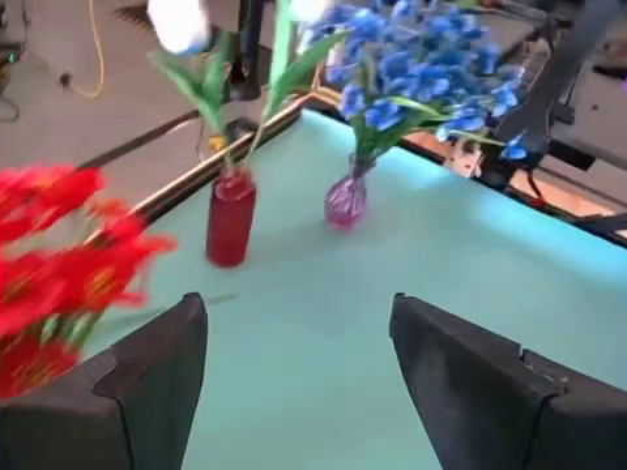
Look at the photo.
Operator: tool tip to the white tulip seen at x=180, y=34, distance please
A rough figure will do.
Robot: about 0.25 m
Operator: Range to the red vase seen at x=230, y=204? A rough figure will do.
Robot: about 0.46 m
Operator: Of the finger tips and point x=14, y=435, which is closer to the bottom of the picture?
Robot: point x=14, y=435
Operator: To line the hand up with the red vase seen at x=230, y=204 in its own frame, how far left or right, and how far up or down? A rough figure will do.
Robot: left by 0.05 m, down by 0.07 m
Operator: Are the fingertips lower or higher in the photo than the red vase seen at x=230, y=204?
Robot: lower
